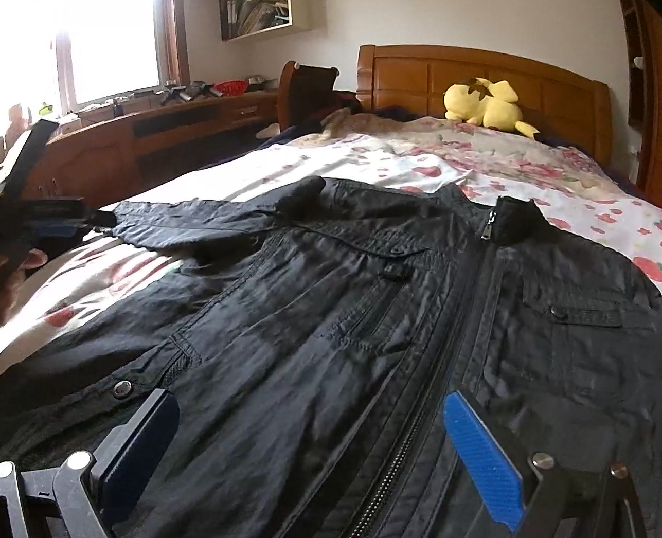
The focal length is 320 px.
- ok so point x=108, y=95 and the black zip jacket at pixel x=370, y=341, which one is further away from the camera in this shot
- Point x=108, y=95.
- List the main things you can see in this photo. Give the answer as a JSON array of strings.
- ["black jacket", "bed", "patterned bedding", "wooden headboard", "yellow plush toy", "wooden desk", "window", "wall shelf", "gripper with blue pads"]
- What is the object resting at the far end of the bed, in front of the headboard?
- a yellow plush toy
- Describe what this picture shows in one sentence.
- A black zip-up jacket is spread out on a bed with patterned bedding in a bedroom, with gripper jaws in the foreground and a second gripper device at the left near the sleeve.
